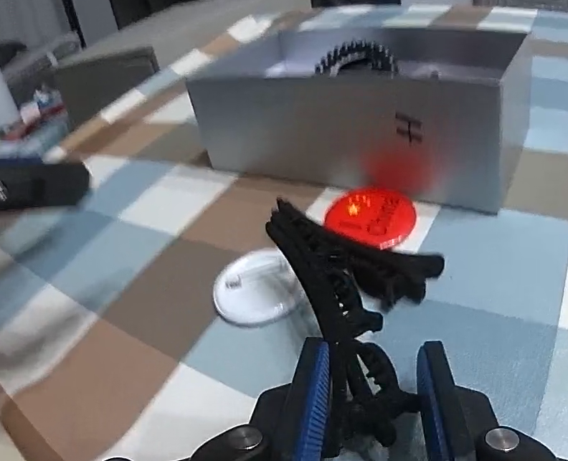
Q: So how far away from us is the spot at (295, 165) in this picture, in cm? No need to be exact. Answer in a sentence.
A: The distance from the camera to the spot at (295, 165) is 24cm.
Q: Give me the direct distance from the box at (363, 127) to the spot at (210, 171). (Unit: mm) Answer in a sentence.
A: A string stretched from the box at (363, 127) to the spot at (210, 171) would measure 123mm.
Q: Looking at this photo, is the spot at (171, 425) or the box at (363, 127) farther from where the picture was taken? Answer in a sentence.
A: Given the spot at (171, 425) and the box at (363, 127), the farther one from the lens is the box at (363, 127).
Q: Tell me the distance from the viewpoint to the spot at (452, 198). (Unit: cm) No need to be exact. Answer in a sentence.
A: Measured from the camera, the spot at (452, 198) is 19cm away.
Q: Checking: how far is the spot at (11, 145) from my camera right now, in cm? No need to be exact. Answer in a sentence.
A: The z-distance from the camera to the spot at (11, 145) is 88cm.
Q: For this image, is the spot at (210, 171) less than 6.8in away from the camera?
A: No
